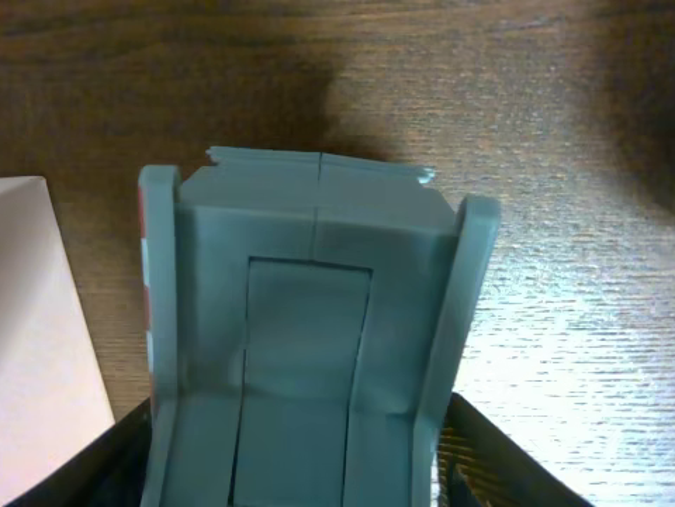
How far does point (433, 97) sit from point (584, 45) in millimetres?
36

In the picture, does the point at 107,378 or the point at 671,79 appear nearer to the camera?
the point at 671,79

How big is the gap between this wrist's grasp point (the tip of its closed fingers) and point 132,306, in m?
0.07

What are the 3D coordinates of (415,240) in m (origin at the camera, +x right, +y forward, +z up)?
(0.012, 0.071, 0.002)

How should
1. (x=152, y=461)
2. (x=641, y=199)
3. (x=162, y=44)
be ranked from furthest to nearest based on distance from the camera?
(x=641, y=199), (x=162, y=44), (x=152, y=461)

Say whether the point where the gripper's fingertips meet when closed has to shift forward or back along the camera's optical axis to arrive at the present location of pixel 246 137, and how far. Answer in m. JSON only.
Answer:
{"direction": "forward", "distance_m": 0.023}

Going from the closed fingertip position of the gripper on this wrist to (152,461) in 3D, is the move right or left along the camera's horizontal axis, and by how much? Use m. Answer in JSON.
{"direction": "left", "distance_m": 0.021}

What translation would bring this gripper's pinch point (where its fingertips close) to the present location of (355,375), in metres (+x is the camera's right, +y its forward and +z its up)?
(0.013, -0.014, 0.013)

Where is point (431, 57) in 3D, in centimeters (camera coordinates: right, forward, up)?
(2.2, 11.2, 4.7)

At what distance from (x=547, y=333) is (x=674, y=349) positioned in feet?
0.13

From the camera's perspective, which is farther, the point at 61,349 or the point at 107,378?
the point at 107,378

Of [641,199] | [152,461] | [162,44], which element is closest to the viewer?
[152,461]

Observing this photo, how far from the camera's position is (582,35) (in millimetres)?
112

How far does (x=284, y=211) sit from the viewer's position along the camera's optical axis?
0.07m

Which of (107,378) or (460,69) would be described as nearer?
(460,69)

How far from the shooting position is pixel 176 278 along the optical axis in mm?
70

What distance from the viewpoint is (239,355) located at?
7.8cm

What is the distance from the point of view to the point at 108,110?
11.3 centimetres

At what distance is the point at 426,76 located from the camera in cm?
11.4

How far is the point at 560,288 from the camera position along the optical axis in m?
0.14

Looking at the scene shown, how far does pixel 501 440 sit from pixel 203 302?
0.05 m

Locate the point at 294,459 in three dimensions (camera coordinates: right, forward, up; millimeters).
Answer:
(-8, 78, -35)

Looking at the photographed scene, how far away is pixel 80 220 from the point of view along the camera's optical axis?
0.12 metres

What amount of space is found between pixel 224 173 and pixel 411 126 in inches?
2.23

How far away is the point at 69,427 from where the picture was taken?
128 mm

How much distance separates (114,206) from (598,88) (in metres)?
0.13

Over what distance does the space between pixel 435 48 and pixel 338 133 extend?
30 millimetres
